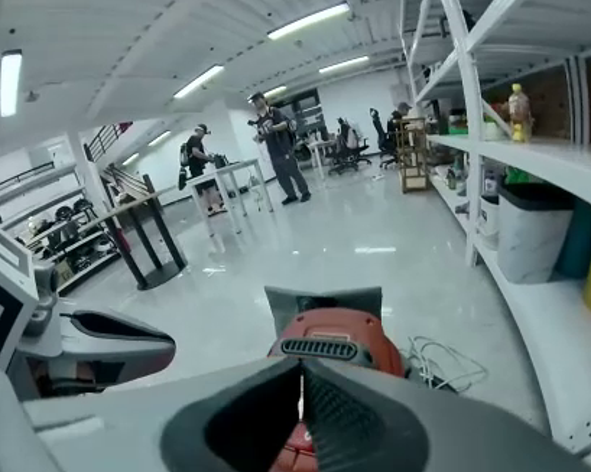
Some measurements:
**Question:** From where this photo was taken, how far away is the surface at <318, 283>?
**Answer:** 1.20 m

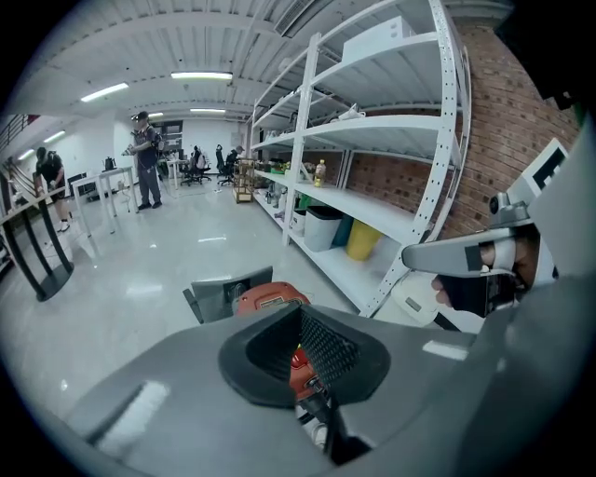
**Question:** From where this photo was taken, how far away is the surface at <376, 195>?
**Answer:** 1.13 m

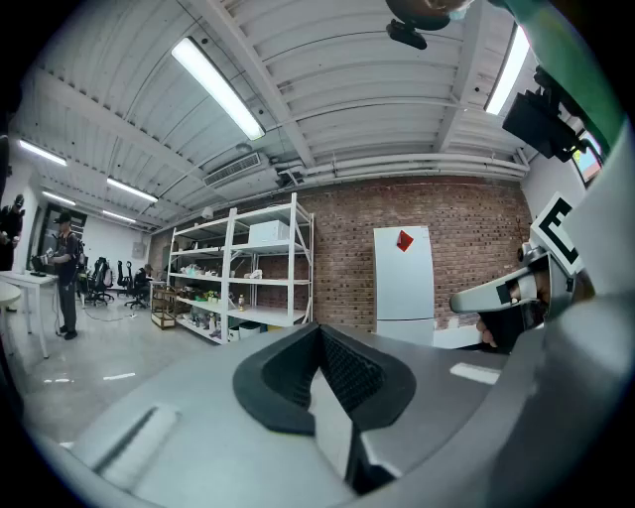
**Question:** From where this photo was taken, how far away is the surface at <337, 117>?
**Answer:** 1.45 m

